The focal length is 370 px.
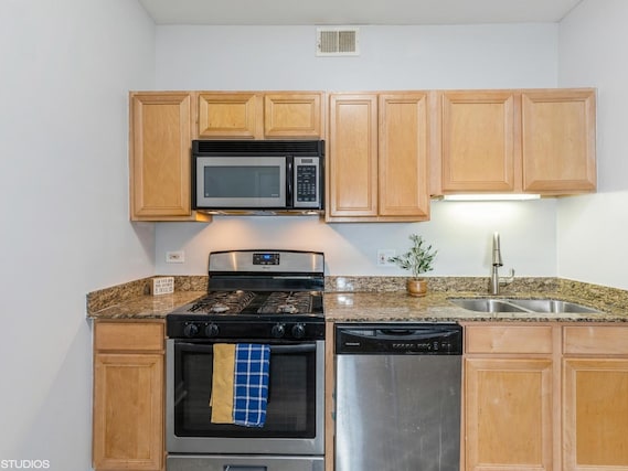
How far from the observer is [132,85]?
7.61 ft

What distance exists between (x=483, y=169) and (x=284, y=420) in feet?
5.97

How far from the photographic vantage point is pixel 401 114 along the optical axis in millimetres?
2245

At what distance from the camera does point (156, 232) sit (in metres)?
2.67

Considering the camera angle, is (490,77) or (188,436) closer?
(188,436)

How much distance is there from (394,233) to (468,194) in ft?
1.85

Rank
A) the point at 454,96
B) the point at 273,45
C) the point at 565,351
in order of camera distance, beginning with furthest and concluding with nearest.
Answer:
the point at 273,45
the point at 454,96
the point at 565,351

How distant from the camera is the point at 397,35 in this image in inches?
103

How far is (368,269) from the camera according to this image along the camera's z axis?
2626mm

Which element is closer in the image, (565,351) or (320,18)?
(565,351)

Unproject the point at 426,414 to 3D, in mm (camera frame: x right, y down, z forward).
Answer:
(564, 895, 1851)

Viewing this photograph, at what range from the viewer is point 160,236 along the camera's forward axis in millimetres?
2668

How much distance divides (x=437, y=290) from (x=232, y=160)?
164 cm

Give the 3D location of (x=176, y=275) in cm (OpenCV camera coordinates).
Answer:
(-99, 28, 266)

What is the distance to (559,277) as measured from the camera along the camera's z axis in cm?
257

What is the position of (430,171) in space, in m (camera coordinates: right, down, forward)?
(0.71, -0.39, 2.25)

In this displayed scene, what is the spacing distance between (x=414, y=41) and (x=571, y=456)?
2655 millimetres

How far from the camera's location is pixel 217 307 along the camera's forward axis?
207cm

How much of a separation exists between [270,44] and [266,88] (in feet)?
1.03

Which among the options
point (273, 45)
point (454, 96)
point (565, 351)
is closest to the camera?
point (565, 351)

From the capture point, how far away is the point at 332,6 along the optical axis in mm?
2386

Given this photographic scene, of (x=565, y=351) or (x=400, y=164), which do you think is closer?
(x=565, y=351)

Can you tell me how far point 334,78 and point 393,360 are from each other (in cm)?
191
